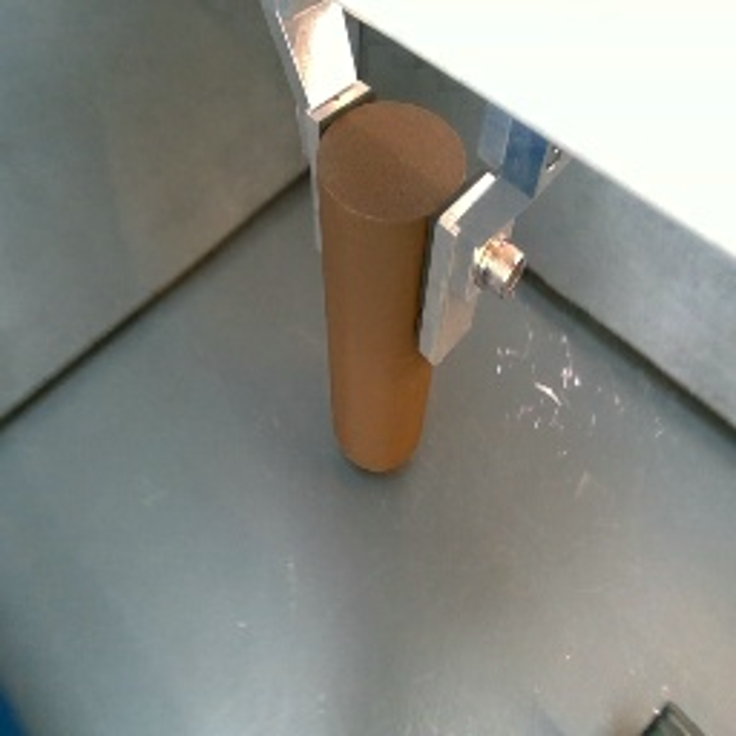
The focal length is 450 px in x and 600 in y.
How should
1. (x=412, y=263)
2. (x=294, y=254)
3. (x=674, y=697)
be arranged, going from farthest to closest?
(x=294, y=254) → (x=674, y=697) → (x=412, y=263)

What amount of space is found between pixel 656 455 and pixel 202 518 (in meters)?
0.211

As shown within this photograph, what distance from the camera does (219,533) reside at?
0.630 ft

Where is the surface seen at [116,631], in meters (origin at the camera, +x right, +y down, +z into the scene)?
(-0.095, 0.076, 0.174)

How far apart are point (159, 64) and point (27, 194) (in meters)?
0.081

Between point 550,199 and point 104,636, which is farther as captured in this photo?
point 550,199

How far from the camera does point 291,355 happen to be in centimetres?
23.3

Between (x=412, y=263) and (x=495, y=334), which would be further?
(x=495, y=334)

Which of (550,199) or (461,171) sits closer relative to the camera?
(461,171)

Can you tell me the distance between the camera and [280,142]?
273 mm

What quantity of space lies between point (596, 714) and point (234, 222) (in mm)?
247

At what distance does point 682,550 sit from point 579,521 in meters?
0.044

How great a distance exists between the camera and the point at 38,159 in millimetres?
206

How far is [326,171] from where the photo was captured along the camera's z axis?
12.3cm

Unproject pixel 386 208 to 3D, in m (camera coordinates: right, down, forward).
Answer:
(0.007, -0.031, 0.116)

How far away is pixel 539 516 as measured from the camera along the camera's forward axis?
0.198 m

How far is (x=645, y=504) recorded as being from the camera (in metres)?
0.201

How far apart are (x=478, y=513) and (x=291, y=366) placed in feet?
0.344

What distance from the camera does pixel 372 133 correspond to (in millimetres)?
131

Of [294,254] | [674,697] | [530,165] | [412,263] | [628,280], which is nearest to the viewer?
[530,165]

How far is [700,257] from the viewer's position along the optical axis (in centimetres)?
21.2

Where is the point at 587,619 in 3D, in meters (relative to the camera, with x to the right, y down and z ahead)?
(0.092, 0.075, 0.180)

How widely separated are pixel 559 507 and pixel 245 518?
0.455 feet
